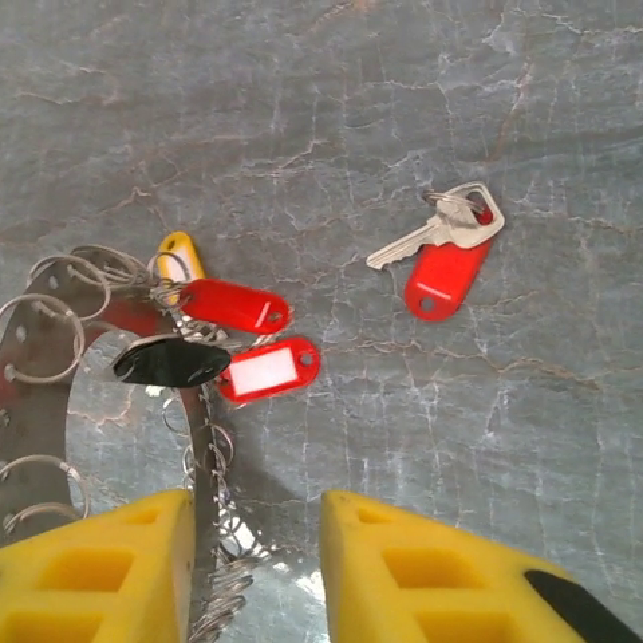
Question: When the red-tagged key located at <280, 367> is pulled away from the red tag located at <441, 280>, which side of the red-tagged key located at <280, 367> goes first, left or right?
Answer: left

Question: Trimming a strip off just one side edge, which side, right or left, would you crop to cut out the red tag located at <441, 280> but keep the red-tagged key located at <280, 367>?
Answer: right

